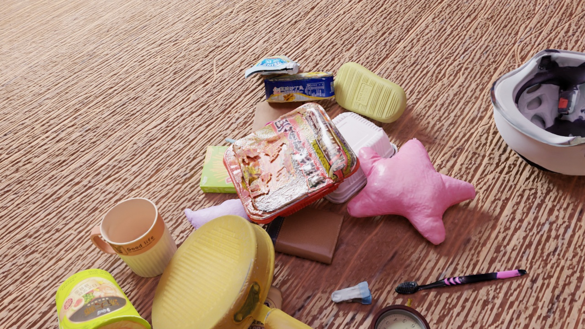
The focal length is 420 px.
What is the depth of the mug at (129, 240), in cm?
64.6
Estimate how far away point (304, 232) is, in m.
0.65
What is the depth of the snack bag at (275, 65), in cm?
89.1
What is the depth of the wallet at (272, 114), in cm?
86.0
